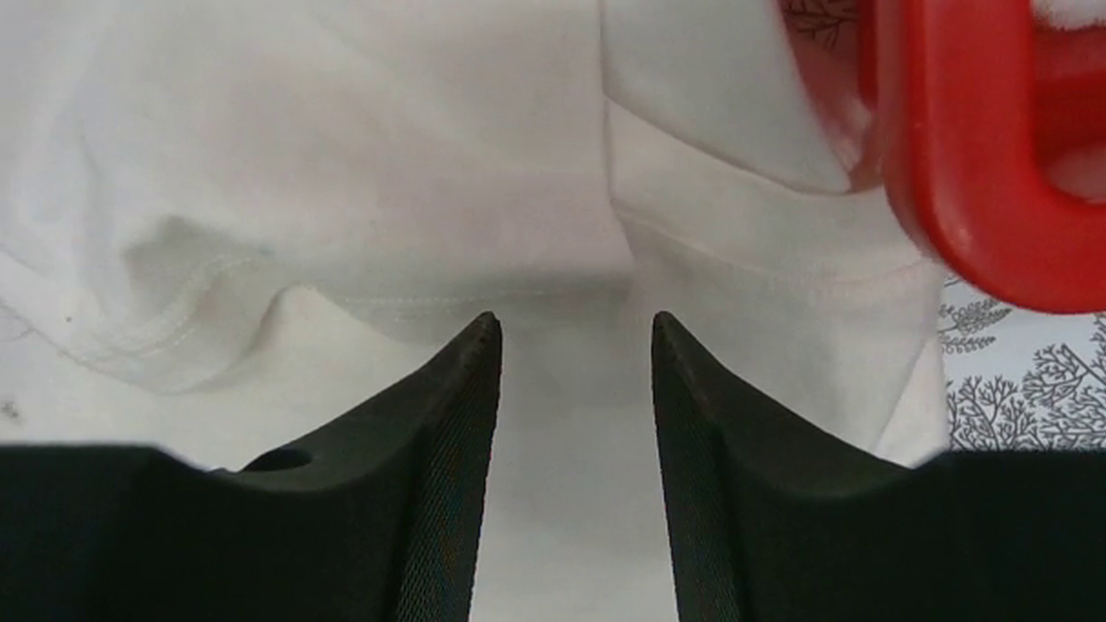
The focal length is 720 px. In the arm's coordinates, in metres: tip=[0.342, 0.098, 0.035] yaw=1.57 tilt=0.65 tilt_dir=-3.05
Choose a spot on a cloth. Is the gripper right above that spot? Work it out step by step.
Cloth: at (364, 48)
Spot straight below the gripper: (580, 301)
Offset right in the image ≈ -0.046 m
Offset up in the image ≈ 0.057 m
Image right, in the arm's axes = (cos(yaw), sin(yaw)) = (cos(1.57), sin(1.57)) = (0.001, 1.000)
Image up, in the arm's axes = (-sin(yaw), cos(yaw)) = (-1.000, 0.001)
Move = offset right × image right + offset up × image up = -0.046 × (0.001, 1.000) + 0.057 × (-1.000, 0.001) = (-0.057, -0.046) m
New position = tip + move = (0.342, 0.098) + (-0.057, -0.046) = (0.285, 0.052) m
Distance to move = √((-0.057)² + (-0.046)²) = 0.073 m
Lined up (within 0.02 m)? 0.073 ≥ 0.02, so no
